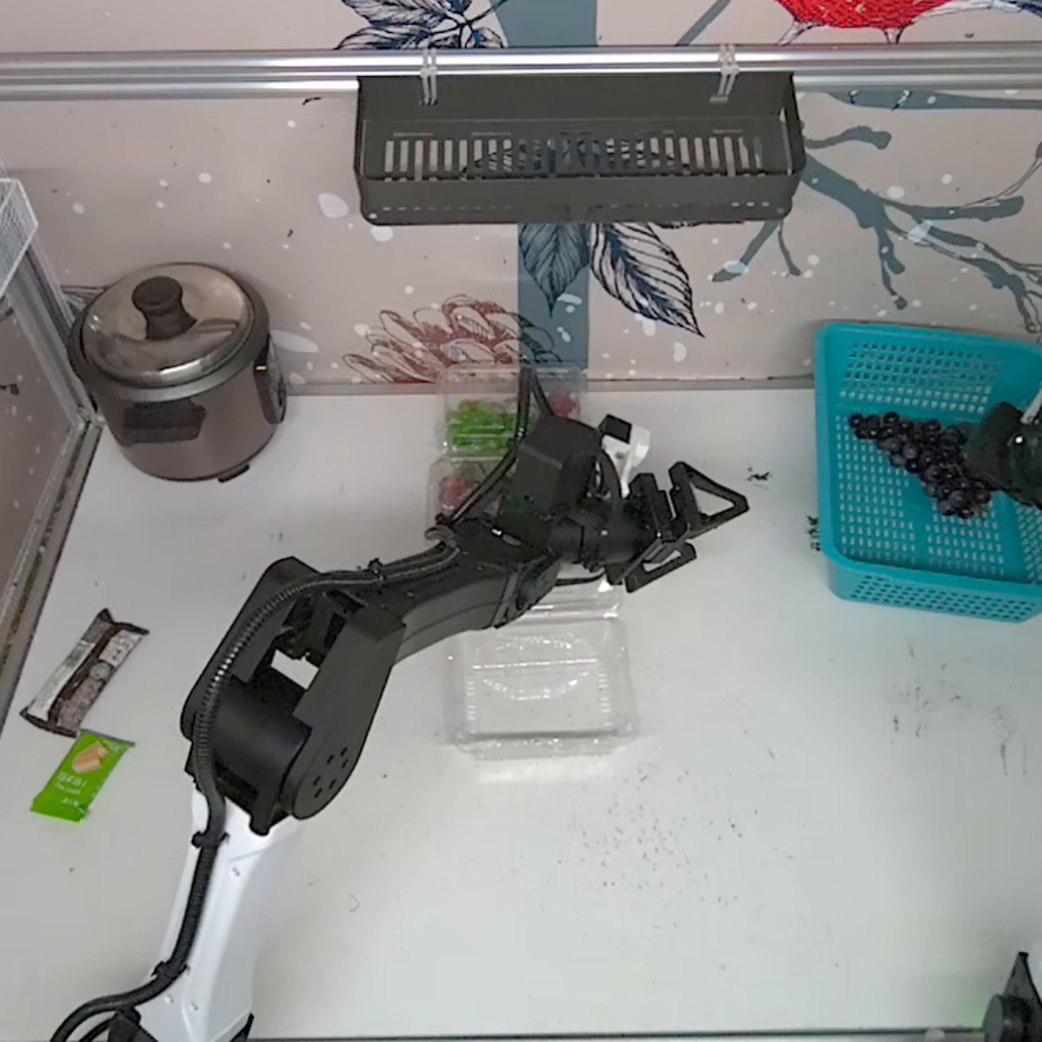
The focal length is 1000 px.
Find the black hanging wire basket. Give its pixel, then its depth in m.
(434, 149), 0.957 m
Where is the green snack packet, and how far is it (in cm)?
(69, 790), 90.6 cm
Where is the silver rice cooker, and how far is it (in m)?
(182, 366), 1.014 m
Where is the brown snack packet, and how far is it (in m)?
(82, 676), 0.972 m
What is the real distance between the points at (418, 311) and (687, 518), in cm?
50.6
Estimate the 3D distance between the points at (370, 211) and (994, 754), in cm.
76.8
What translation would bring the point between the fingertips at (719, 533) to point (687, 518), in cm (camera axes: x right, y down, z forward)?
-4.6, -1.8, -9.5
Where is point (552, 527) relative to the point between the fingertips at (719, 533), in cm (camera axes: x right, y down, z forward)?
-15.9, -1.2, -12.4
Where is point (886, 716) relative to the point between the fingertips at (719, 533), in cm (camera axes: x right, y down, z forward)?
16.5, 17.7, 2.8
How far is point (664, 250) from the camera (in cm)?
114.9
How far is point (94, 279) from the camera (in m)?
1.15
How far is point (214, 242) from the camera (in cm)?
112.7
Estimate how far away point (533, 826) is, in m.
0.90
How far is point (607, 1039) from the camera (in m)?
0.79
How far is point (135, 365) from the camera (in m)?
1.06
